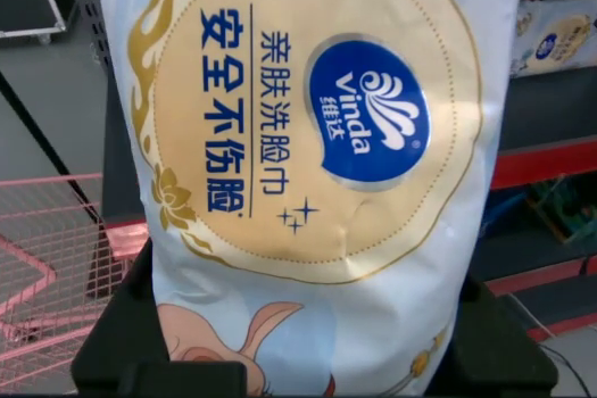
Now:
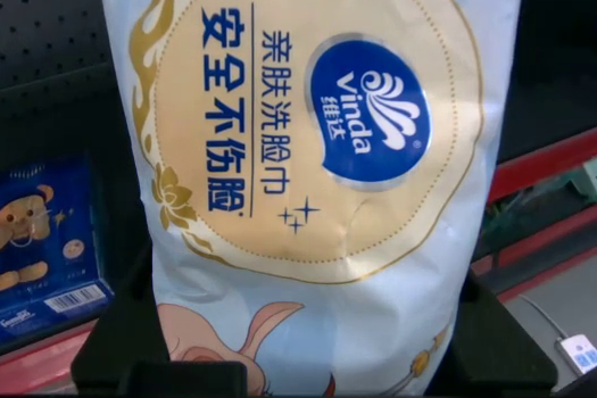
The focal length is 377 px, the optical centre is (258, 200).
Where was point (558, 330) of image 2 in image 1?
out of view
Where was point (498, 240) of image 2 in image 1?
[592, 246]
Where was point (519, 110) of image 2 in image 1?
out of view
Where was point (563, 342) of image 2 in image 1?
out of view
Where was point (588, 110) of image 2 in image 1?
out of view
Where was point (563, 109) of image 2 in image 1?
out of view
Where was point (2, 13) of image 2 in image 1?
out of view
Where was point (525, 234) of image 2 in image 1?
out of view
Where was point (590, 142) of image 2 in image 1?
out of view
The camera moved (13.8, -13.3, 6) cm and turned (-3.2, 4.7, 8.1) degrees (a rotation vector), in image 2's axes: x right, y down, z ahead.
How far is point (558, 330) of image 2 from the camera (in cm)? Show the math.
In image 1: out of view, so can't triangulate
Depth by eye ≈ 118.5 cm
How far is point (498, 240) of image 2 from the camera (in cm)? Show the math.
In image 1: (592, 246)
Lens distortion: too large to triangulate
Depth by eye ≈ 83.1 cm
